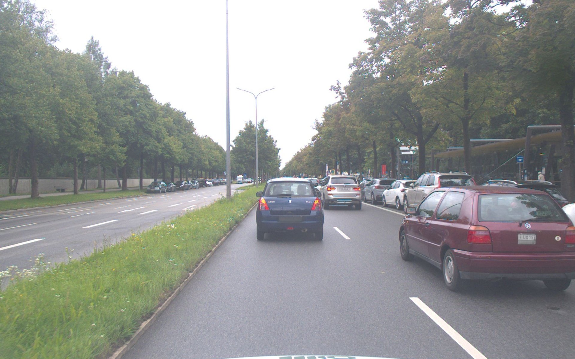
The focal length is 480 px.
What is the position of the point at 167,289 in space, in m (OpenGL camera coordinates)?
(-1.56, -1.34, -6.04)

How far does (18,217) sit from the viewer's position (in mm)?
23337

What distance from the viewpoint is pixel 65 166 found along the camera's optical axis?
73.5m

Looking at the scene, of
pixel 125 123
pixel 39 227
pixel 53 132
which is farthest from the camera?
pixel 125 123

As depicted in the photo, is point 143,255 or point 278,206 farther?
point 278,206

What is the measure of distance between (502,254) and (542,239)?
2.36 ft

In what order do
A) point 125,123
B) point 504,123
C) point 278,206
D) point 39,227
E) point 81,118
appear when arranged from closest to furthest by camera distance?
point 278,206, point 39,227, point 81,118, point 504,123, point 125,123

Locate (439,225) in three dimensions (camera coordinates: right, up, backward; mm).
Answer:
(2317, -739, -7632)

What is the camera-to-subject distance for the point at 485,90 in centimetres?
2044

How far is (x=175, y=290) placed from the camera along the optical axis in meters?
6.14

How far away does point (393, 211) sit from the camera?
22447 mm

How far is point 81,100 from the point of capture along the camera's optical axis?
37965 millimetres

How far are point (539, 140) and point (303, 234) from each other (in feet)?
89.9

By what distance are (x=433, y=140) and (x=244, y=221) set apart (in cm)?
2007

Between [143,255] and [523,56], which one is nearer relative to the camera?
[143,255]

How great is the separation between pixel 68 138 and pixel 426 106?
27.5 m

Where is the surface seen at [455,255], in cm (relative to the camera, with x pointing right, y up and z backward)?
(223, -103, -663)

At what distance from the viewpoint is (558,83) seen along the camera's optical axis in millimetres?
13786

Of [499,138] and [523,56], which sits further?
[499,138]

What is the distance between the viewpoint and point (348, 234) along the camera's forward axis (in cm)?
1334

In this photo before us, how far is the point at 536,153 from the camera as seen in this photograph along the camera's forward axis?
3099cm

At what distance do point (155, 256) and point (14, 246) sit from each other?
631 centimetres

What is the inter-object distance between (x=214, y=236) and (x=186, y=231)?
61 cm
